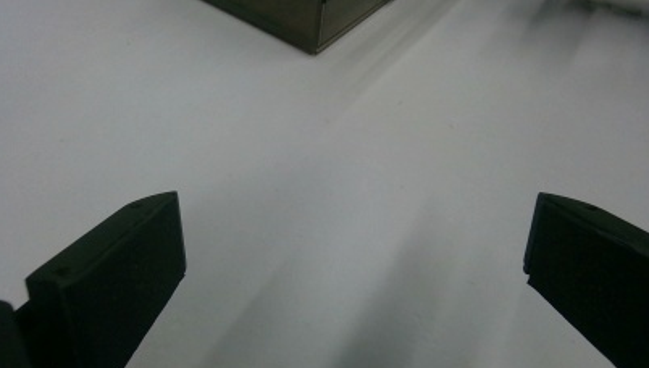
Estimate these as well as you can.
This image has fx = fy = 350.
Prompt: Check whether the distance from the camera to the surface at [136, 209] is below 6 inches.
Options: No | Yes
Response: Yes

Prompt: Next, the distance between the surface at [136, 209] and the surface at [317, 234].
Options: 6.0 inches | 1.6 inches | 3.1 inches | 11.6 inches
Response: 3.1 inches

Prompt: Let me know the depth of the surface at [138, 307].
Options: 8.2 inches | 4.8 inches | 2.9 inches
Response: 2.9 inches

